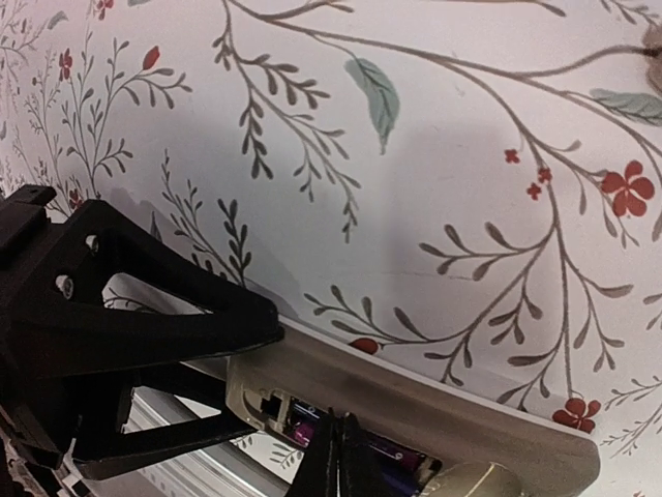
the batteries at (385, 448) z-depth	9 centimetres.
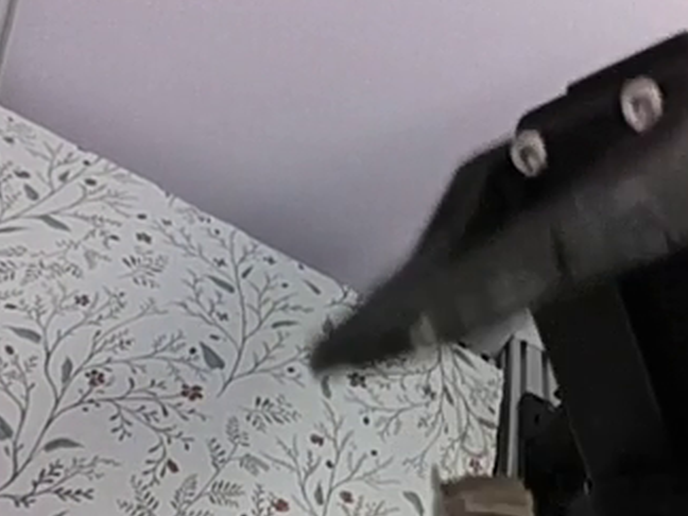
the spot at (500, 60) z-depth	71 centimetres.
